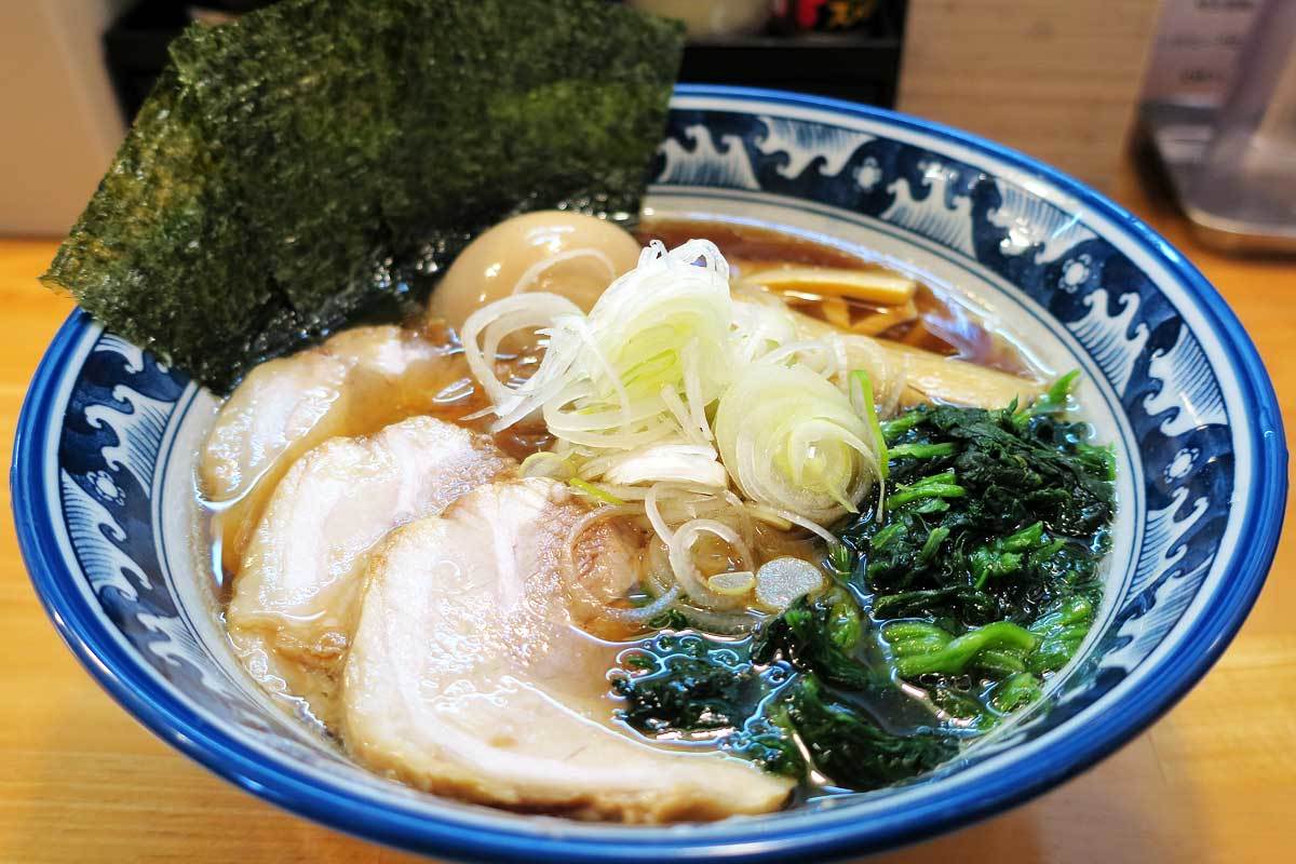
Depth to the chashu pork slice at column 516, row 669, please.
213 millimetres
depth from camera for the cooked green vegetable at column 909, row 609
227 millimetres
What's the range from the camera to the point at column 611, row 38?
305 millimetres
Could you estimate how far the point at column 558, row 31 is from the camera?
304 millimetres
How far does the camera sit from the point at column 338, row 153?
286 millimetres
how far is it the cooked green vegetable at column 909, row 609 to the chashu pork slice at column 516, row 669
64 millimetres
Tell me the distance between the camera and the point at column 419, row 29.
290 millimetres
